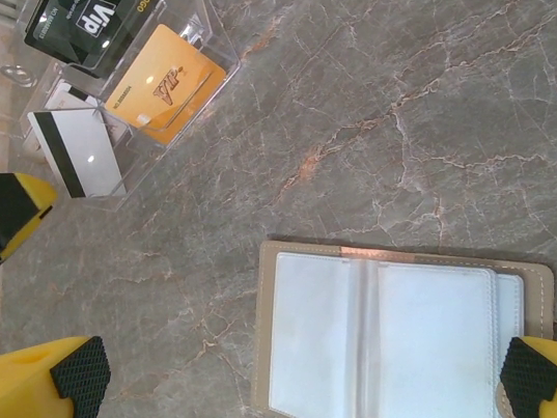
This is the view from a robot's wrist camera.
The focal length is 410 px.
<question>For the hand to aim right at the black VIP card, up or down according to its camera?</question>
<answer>up</answer>
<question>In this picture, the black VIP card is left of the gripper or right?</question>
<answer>left</answer>
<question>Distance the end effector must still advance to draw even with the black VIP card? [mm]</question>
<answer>223 millimetres</answer>
